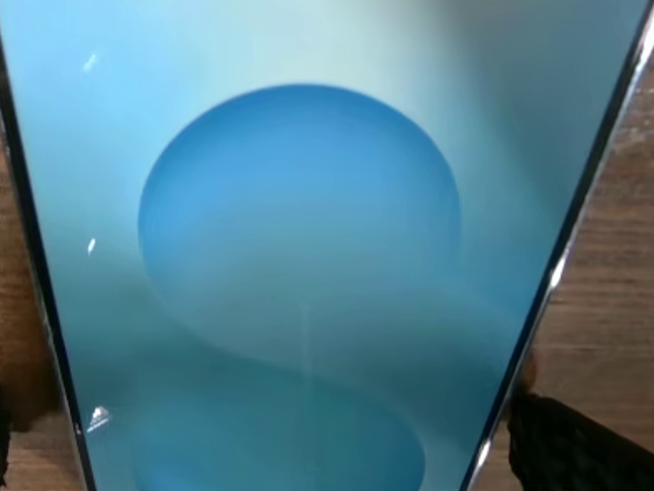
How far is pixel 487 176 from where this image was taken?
7.3 cm

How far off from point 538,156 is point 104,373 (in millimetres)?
71

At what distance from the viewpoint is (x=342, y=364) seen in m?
0.086

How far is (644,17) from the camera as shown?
67 millimetres

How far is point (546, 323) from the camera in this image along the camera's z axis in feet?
0.306

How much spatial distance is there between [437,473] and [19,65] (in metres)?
0.096

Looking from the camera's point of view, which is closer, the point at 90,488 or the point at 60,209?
the point at 60,209

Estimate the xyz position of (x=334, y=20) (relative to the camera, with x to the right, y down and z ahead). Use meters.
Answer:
(0.001, -0.025, 0.060)

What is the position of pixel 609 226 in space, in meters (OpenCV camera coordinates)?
(0.041, -0.003, 0.084)

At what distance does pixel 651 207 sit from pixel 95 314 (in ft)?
0.271

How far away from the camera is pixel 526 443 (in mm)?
101

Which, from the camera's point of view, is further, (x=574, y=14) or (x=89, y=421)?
(x=89, y=421)

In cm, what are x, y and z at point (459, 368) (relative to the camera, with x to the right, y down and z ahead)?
(2.1, 2.0, 9.1)

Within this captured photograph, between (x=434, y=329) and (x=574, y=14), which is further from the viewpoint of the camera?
(x=434, y=329)

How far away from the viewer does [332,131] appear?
0.066 m

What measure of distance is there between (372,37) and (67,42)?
0.035 meters

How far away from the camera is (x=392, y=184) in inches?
2.80

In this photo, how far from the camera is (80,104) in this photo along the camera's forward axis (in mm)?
61

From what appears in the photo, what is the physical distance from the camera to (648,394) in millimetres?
106

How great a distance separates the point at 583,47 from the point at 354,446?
70 millimetres

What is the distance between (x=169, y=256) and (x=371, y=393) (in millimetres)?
40
